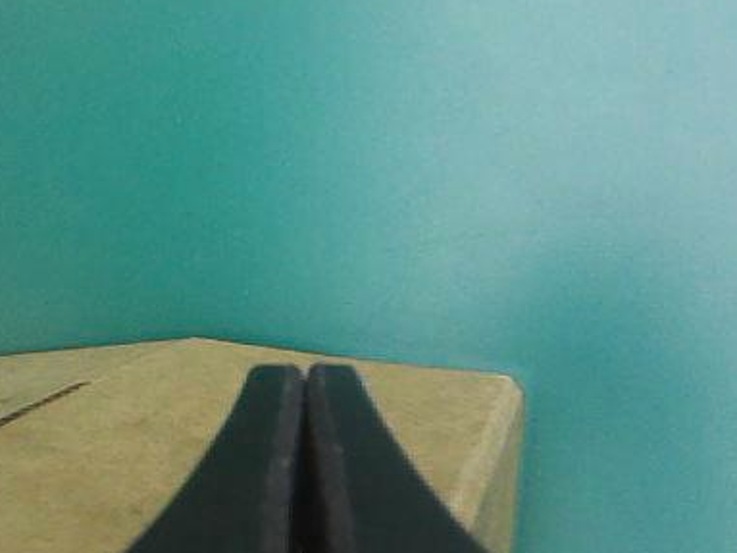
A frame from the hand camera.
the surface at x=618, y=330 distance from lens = 28.8 cm
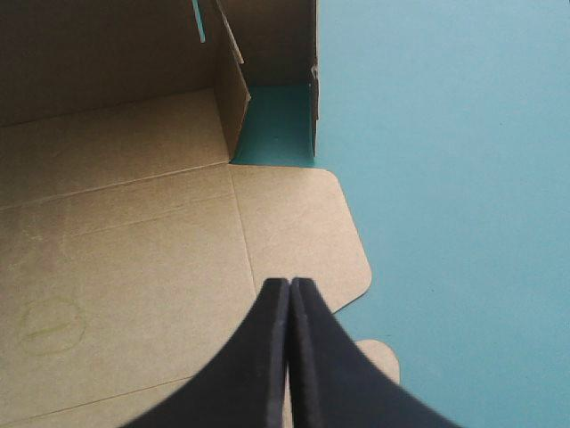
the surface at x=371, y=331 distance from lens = 34.7 cm
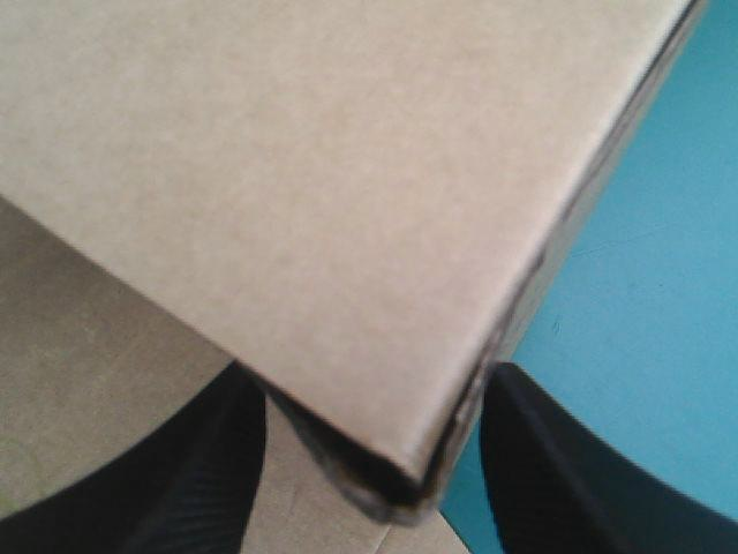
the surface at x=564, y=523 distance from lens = 7.7 cm
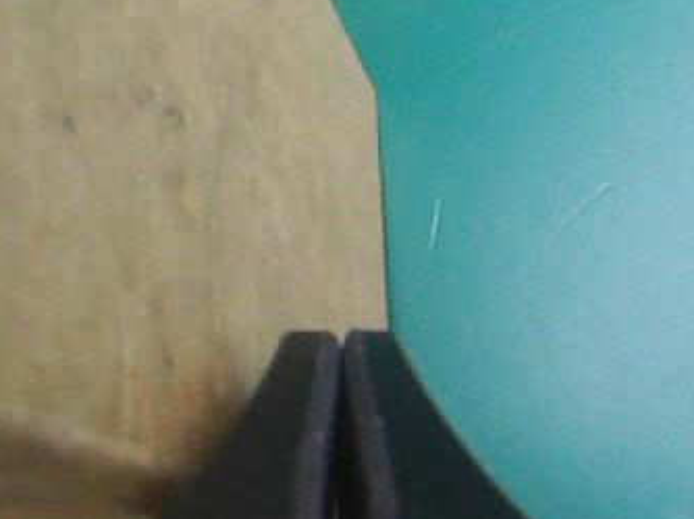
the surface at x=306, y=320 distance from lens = 14.9 cm
